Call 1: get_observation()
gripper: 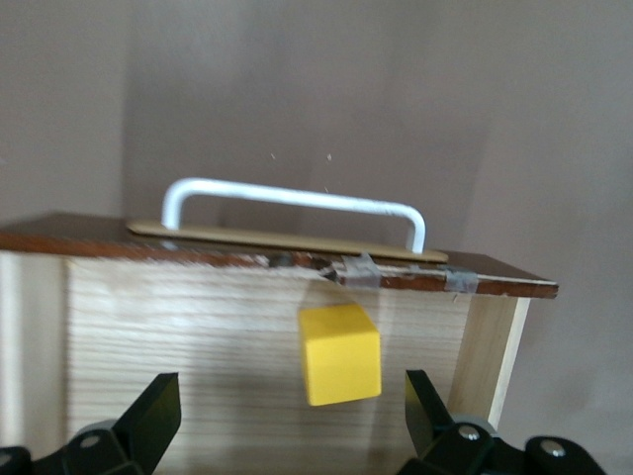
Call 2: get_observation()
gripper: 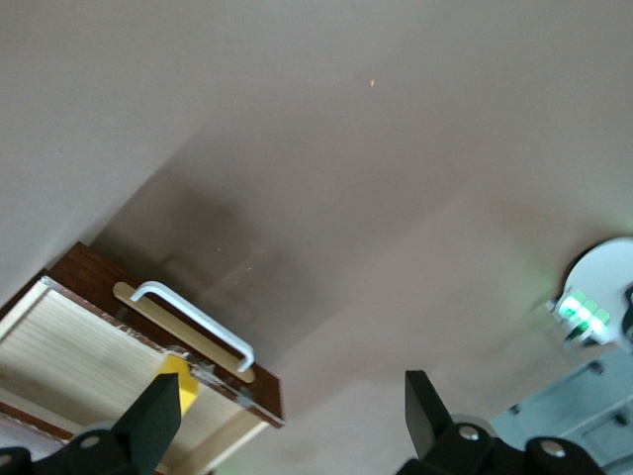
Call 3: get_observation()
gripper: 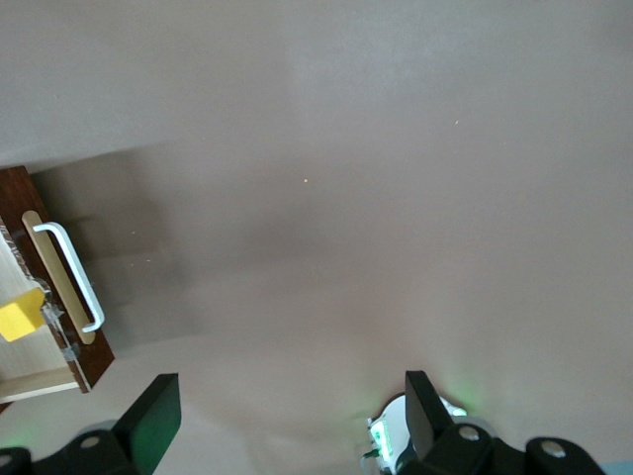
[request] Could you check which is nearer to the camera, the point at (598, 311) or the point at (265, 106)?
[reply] point at (265, 106)
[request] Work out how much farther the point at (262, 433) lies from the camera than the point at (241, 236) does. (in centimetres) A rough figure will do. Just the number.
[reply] 15
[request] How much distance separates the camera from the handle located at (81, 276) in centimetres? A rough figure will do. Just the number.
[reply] 53
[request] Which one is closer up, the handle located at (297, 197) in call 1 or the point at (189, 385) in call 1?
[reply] handle located at (297, 197) in call 1
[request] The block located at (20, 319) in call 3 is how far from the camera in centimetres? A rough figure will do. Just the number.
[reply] 53
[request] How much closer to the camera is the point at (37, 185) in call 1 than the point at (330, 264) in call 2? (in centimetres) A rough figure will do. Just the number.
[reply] 26
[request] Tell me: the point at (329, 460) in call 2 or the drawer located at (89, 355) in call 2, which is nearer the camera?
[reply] drawer located at (89, 355) in call 2
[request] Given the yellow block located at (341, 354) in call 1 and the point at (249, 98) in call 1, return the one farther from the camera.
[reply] point at (249, 98) in call 1
